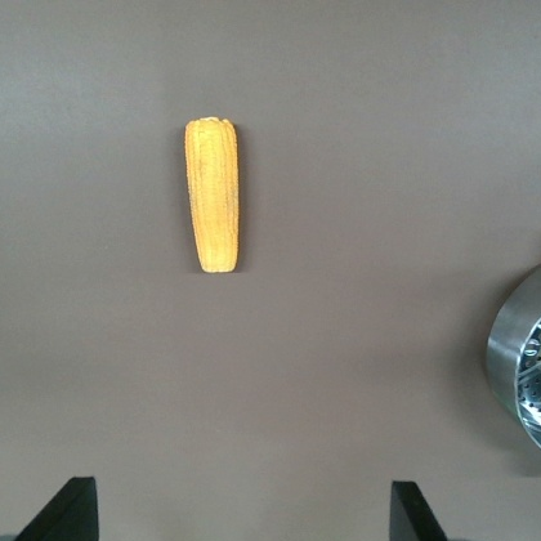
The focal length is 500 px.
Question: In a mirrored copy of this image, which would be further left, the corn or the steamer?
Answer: The steamer

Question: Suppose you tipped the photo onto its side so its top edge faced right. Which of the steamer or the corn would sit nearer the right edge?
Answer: The corn

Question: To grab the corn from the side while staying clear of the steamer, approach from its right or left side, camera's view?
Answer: Left

